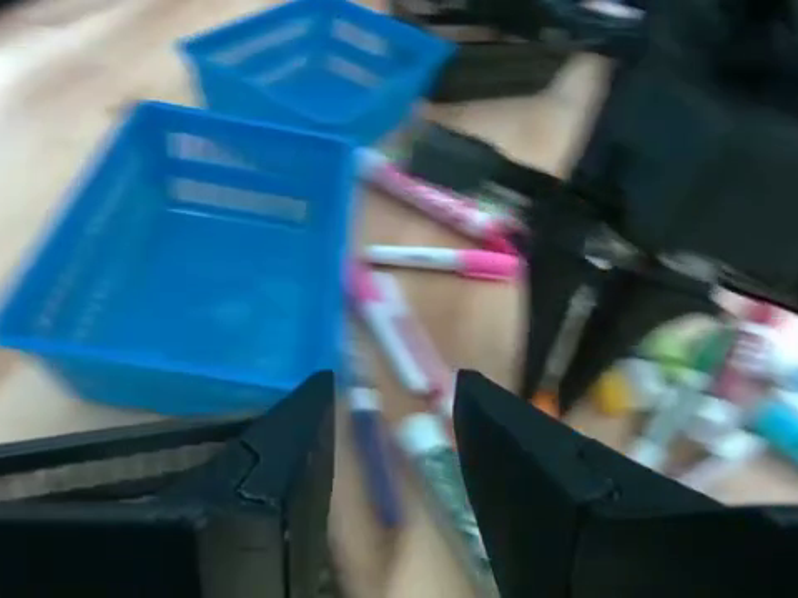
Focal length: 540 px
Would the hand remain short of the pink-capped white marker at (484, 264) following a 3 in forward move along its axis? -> yes
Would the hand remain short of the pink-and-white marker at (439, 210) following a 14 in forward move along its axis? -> no
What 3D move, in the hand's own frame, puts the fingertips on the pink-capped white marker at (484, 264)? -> 2.6 in right, 1.1 in down and 7.8 in forward
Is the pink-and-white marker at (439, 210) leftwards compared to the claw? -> no
